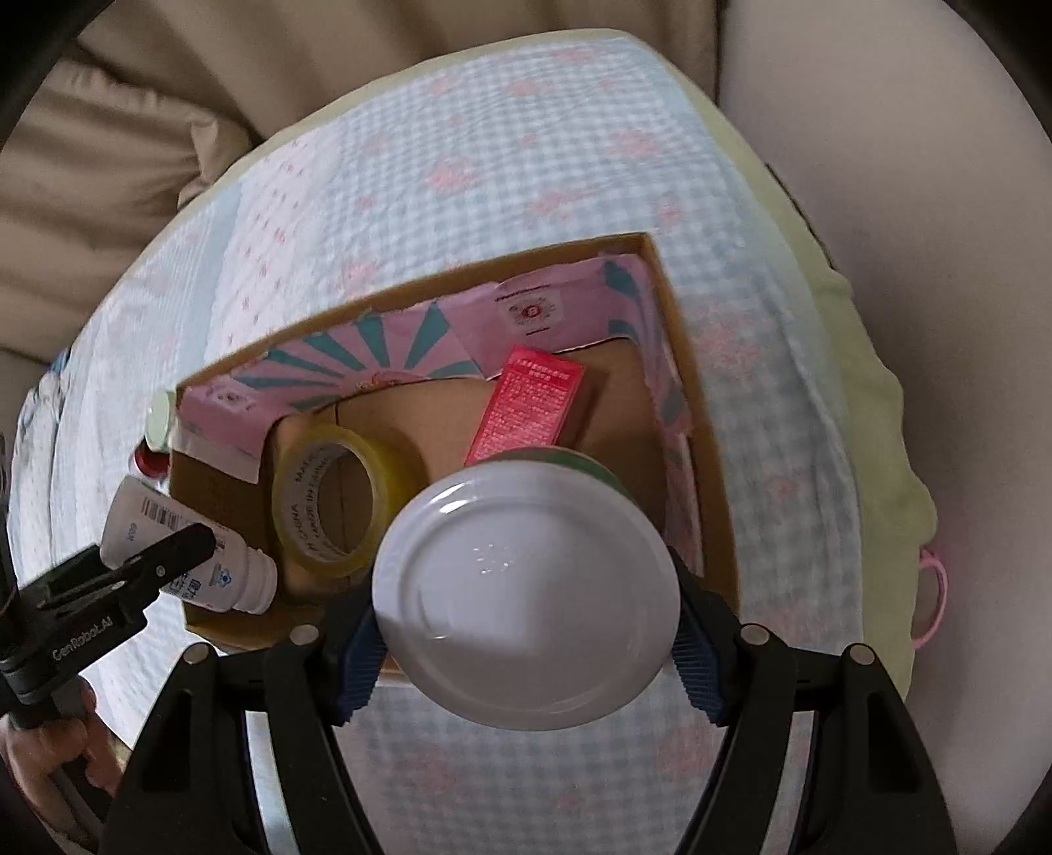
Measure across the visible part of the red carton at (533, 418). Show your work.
True size ≈ 4.0 cm
Edge pixels: (490, 399), (562, 431)
Apparent size = sqrt((562 - 490)^2 + (431 - 399)^2) = 79 px
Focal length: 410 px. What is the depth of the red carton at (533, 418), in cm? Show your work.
Depth = focal length * true size / apparent size = 410 * 4.0 / 79 = 20.8 cm
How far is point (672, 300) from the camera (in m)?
0.141
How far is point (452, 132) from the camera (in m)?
0.303
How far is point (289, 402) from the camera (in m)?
0.251
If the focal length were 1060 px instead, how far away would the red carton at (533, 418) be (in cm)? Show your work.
Depth = focal length * true size / apparent size = 1060 * 4.0 / 79 = 53.7 cm
